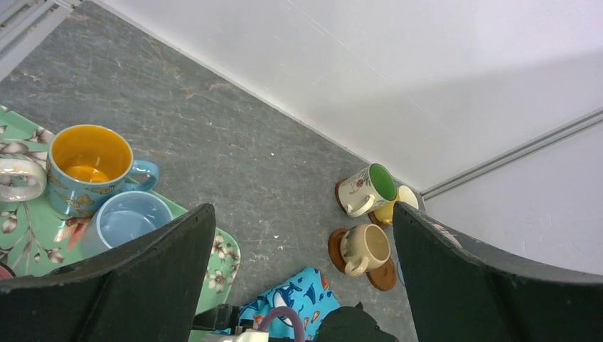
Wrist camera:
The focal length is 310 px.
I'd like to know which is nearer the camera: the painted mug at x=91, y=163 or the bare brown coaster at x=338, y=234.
The painted mug is nearer.
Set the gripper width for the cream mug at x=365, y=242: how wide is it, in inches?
Somewhere near 4.5 inches.
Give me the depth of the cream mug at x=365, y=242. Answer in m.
It's 0.644 metres away.
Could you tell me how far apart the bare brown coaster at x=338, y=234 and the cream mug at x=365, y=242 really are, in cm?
That's roughly 9.6 centimetres.
